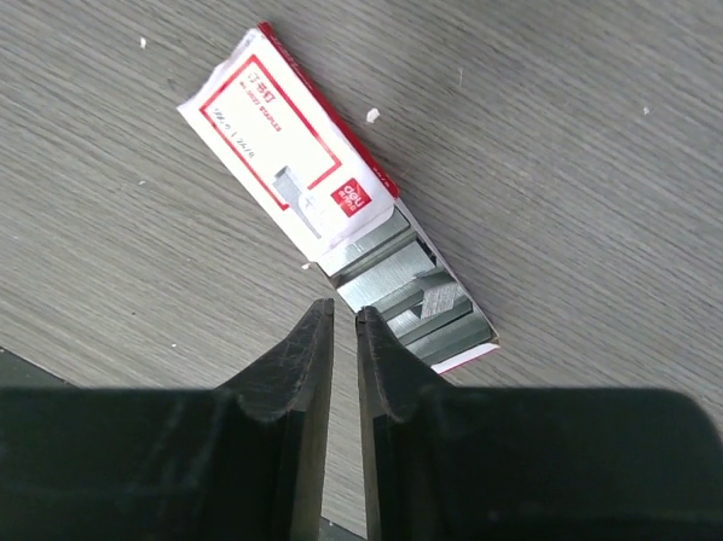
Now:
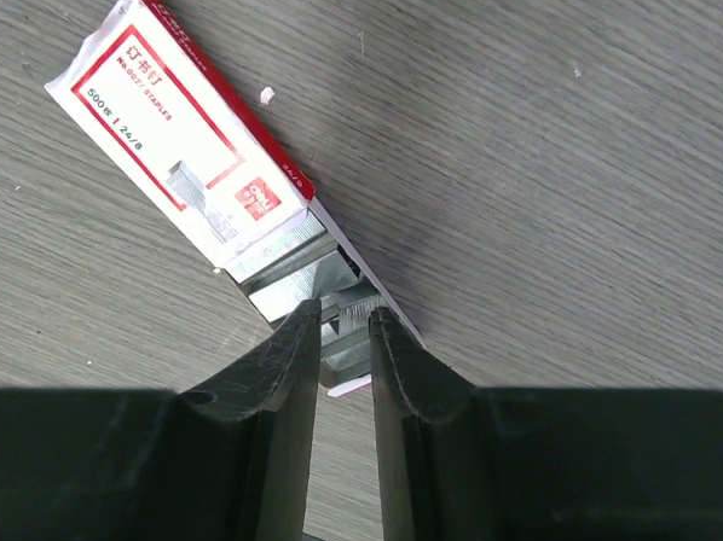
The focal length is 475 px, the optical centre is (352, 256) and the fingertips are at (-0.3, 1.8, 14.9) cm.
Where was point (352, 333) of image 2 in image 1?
[430, 321]
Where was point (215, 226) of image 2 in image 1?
[312, 223]
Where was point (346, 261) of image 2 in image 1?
[425, 252]
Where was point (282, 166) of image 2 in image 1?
[373, 168]
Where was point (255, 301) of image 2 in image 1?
[342, 293]
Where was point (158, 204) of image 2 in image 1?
[263, 205]
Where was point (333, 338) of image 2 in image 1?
[416, 325]
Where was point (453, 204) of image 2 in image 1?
[526, 219]
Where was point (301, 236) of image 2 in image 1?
[387, 230]
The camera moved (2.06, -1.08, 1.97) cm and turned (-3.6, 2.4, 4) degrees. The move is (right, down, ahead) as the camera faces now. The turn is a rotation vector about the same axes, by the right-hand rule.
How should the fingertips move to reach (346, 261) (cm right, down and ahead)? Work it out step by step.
In image 1: (425, 252)
Lens distortion: small
With the camera's turn undone = (425, 252) rotated by (3.6, -2.4, -4) degrees = (403, 218)
Parallax in x = 403 - 346 = 57 px
Pixels from centre = 403 - 352 = 51 px
Depth = (focal length * move right - pixels from centre * move ahead) / parallax = (475 * 2.06 - 51 * 1.97) / 57 = (978.5 - 100.47) / 57 = 878.03 / 57 = 15.4 cm
Right of the camera = (x - centre x) * depth / focal length = (346 - 352) * 15.4 / 475 = -0.2 cm
Down from the camera = (y - centre y) * depth / focal length = (261 - 256) * 15.4 / 475 = 0.2 cm
Offset = (right, down, depth) - fingertips = (-0.2, 0.2, 15.4) - (-0.3, 1.8, 14.9) = (0.1, -1.6, 0.5) cm
Between the fingers? no
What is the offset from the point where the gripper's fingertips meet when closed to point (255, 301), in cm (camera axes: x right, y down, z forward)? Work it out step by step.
In image 1: (342, 293)
Lens distortion: small
With the camera's turn undone = (342, 293) rotated by (3.6, -2.4, -4) degrees = (324, 264)
Parallax in x = 324 - 255 = 69 px
Pixels from centre = 324 - 352 = -28 px
Depth = (focal length * move right - pixels from centre * move ahead) / parallax = (475 * 2.06 - (-28) * 1.97) / 69 = (978.5 - (-55.16)) / 69 = 1033.66 / 69 = 15.0 cm
Right of the camera = (x - centre x) * depth / focal length = (255 - 352) * 15.0 / 475 = -3.1 cm
Down from the camera = (y - centre y) * depth / focal length = (301 - 256) * 15.0 / 475 = 1.4 cm
Offset = (right, down, depth) - fingertips = (-3.1, 1.4, 15.0) - (-0.3, 1.8, 14.9) = (-2.8, -0.4, 0.1) cm
Between the fingers? maybe
